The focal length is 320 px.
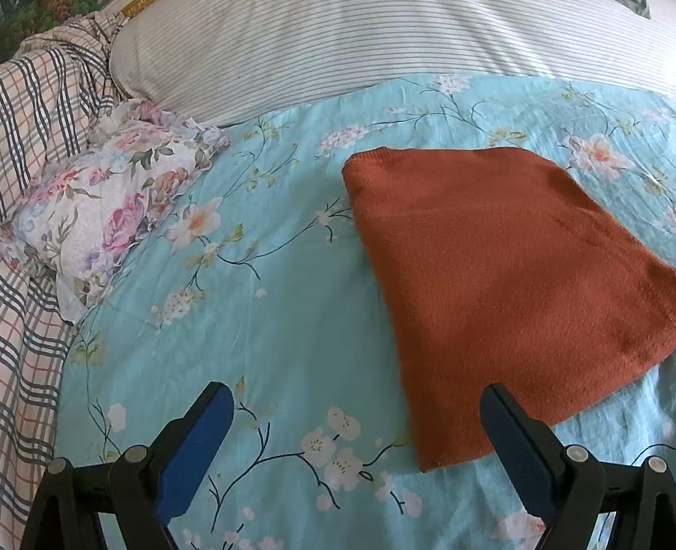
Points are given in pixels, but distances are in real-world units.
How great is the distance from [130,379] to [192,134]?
473mm

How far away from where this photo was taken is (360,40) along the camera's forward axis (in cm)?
44.8

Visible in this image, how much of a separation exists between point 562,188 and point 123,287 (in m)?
0.53

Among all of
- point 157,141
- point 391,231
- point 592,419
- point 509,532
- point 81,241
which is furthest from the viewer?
point 157,141

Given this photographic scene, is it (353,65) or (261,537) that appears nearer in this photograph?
(261,537)

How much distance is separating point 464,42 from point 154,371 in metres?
0.66

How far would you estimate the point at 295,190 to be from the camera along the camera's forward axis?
1.296 ft

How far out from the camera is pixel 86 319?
1.152 ft

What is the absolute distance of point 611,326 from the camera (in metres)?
0.15

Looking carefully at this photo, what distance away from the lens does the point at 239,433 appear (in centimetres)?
20.5

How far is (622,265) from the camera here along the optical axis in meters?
0.17

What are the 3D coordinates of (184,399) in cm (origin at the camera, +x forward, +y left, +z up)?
(23.6, 13.1, -10.2)

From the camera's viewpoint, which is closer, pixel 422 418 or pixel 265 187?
pixel 422 418

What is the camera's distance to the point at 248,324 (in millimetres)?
275

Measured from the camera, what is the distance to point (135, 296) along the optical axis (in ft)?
1.15

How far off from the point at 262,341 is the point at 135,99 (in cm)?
62.2

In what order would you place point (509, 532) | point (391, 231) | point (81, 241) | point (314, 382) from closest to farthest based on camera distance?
point (509, 532) → point (314, 382) → point (391, 231) → point (81, 241)

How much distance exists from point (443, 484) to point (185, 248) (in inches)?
14.98

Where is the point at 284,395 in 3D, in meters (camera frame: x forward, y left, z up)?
(0.219, 0.039, -0.085)

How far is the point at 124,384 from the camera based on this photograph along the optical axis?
262 millimetres

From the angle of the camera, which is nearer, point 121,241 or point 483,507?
point 483,507

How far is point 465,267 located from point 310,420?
0.15 meters

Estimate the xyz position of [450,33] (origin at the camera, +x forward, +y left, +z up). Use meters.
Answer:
(0.424, -0.186, 0.425)
